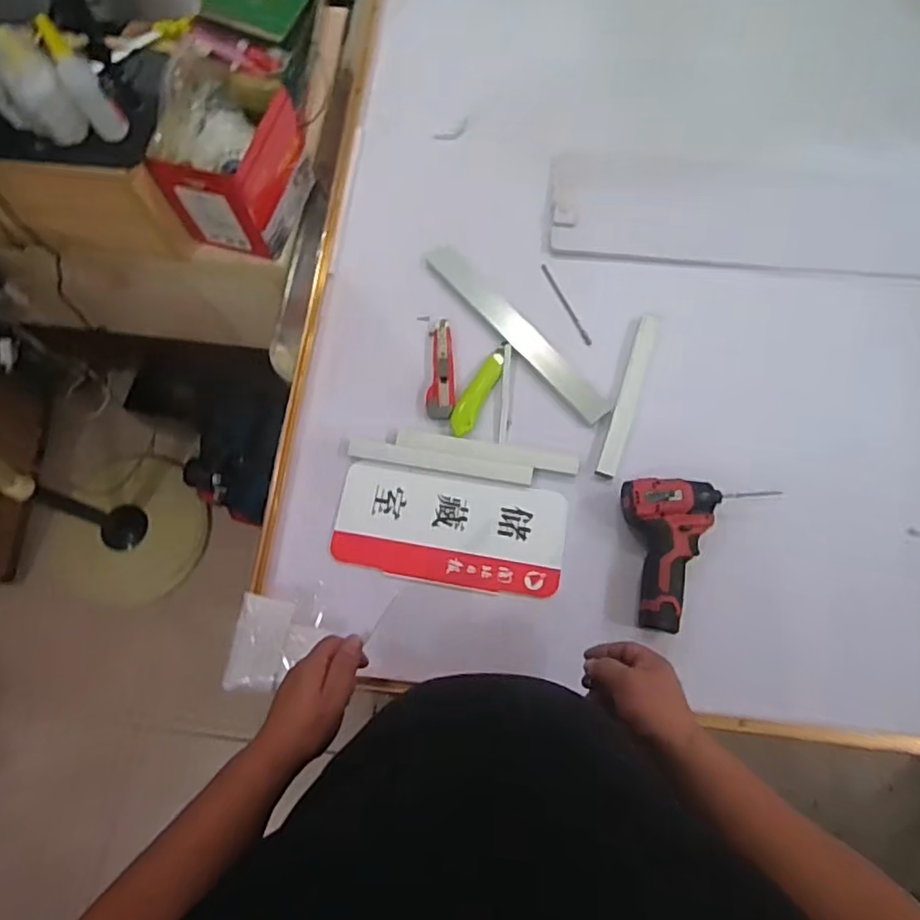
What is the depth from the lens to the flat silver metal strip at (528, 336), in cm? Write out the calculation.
Edge pixels: (433, 250), (603, 418)
Real size across the view ≈ 34.6 cm
Size in the image = √((603 − 433)² + (418 − 250)²) = 239 px
Focal length ≈ 610 px
Distance from the camera = focal length × real size / size in the image = 610 × 34.6 / 239 = 88.3 cm
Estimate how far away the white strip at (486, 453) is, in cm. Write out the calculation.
Edge pixels: (395, 435), (579, 466)
Real size across the view ≈ 25.2 cm
Size in the image = √((579 − 395)² + (466 − 435)²) = 187 px
Distance from the camera = focal length × real size / size in the image = 610 × 25.2 / 187 = 82.2 cm
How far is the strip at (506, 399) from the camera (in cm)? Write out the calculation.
Edge pixels: (508, 343), (503, 443)
Real size across the view ≈ 13.9 cm
Size in the image = √((508 − 503)² + (443 − 343)²) = 100 px
Distance from the camera = focal length × real size / size in the image = 610 × 13.9 / 100 = 84.8 cm
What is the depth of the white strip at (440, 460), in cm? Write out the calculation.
Edge pixels: (347, 447), (532, 478)
Real size across the view ≈ 25.3 cm
Size in the image = √((532 − 347)² + (478 − 447)²) = 188 px
Distance from the camera = focal length × real size / size in the image = 610 × 25.3 / 188 = 82.1 cm
